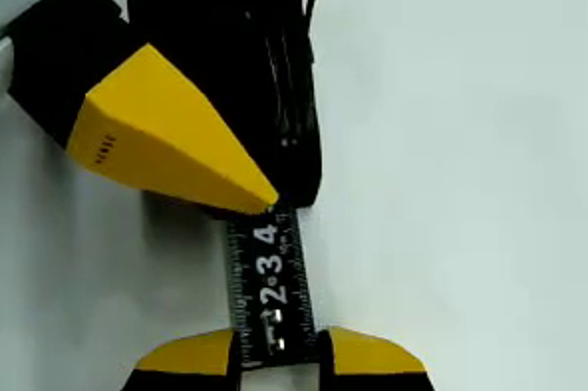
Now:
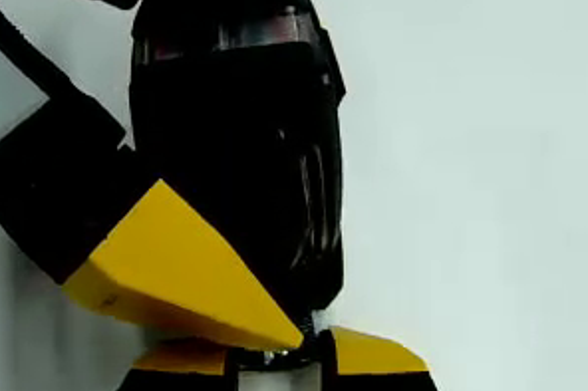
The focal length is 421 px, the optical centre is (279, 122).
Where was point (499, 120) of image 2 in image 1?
[491, 50]
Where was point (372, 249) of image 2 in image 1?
[364, 165]
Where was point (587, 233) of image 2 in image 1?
[580, 161]
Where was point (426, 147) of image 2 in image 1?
[417, 73]
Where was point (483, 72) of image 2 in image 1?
[476, 6]
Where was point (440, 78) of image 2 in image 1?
[432, 11]
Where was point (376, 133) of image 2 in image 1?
[369, 60]
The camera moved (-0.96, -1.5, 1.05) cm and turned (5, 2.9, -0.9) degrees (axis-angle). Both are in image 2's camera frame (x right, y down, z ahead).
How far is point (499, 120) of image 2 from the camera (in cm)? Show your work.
Same point in image 1: (491, 50)
Lens distortion: too large to triangulate
Depth by eye ≈ 16.9 cm
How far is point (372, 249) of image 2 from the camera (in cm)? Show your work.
Same point in image 1: (364, 165)
Lens distortion: too large to triangulate
Depth by eye ≈ 14.2 cm
